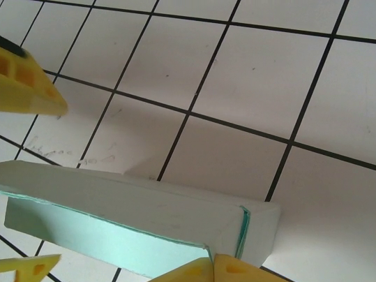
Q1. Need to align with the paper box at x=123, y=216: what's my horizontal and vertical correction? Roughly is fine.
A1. 34 millimeters left, then 10 millimeters up

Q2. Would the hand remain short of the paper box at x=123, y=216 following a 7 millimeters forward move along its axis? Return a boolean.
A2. true

